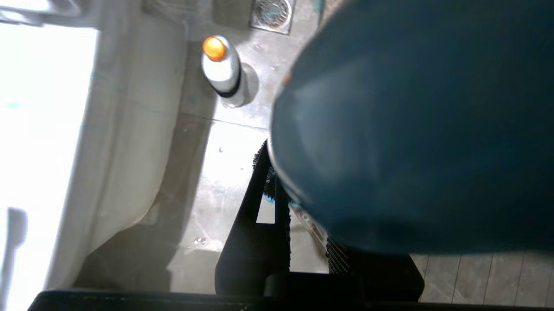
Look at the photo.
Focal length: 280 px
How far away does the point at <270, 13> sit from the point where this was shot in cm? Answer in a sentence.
The point at <270, 13> is at a depth of 68.3 cm.

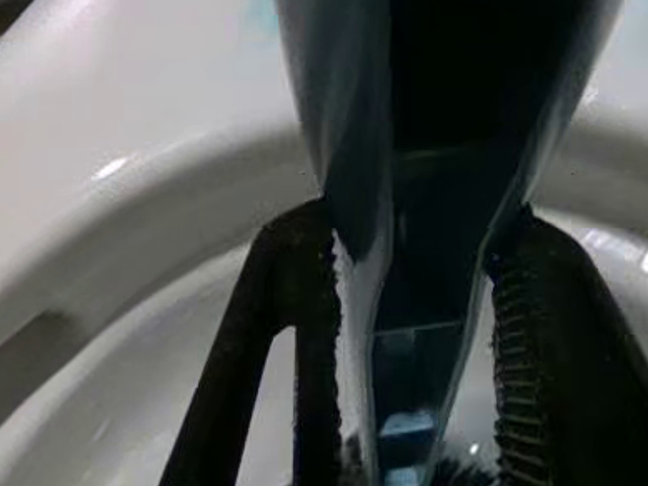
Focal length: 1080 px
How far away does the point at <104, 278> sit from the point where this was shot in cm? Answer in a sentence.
The point at <104, 278> is at a depth of 30.0 cm.

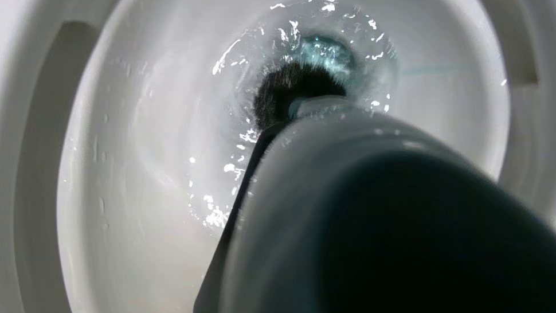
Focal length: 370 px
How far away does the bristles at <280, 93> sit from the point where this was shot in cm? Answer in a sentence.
The bristles at <280, 93> is at a depth of 34.2 cm.

